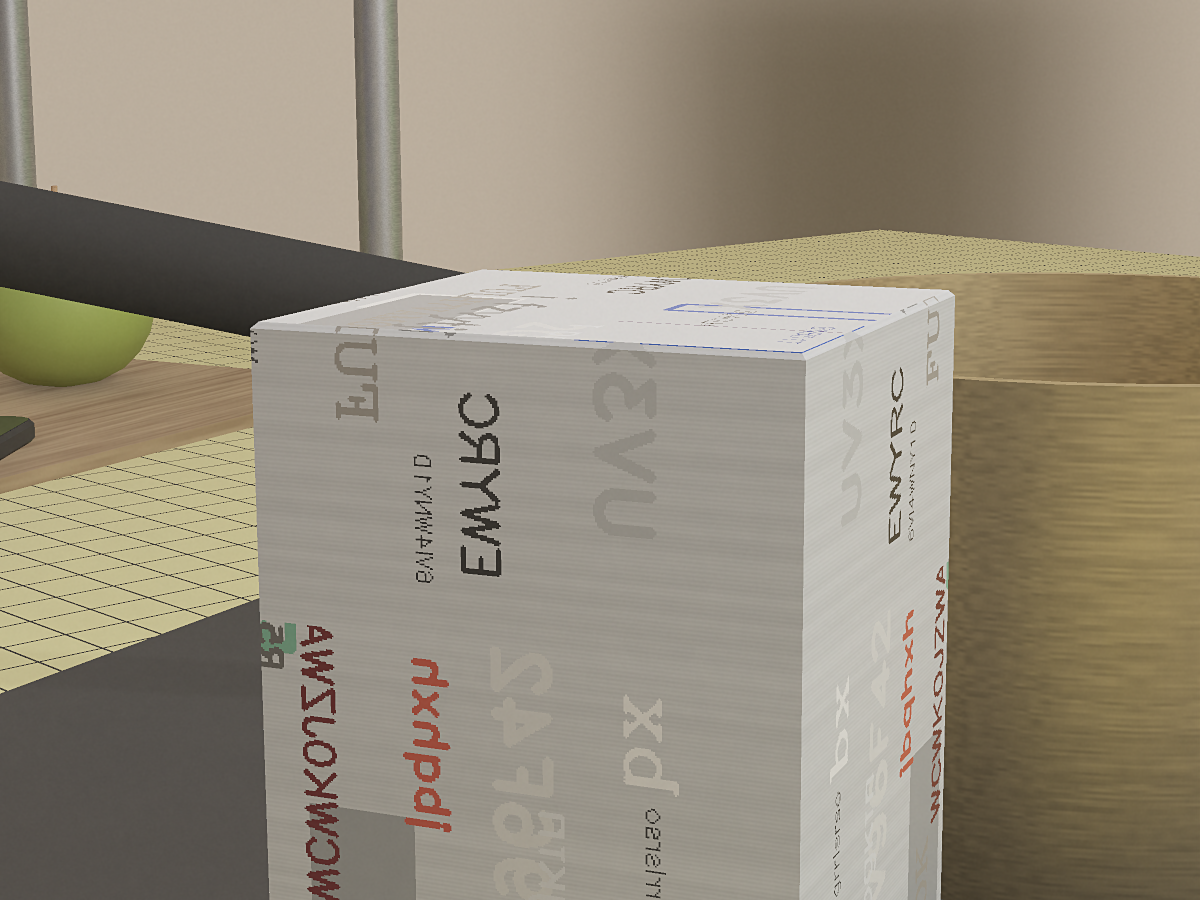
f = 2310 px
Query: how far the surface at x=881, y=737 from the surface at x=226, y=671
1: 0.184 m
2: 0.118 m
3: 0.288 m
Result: 3
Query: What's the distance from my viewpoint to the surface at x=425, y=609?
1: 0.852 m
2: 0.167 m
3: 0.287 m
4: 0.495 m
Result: 3
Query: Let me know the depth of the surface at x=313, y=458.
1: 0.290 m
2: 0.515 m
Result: 1
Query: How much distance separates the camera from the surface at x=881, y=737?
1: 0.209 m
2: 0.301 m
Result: 2
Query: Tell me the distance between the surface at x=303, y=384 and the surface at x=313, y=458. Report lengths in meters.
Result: 0.009 m.
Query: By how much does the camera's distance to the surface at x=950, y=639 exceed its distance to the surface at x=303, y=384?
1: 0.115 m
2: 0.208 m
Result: 1
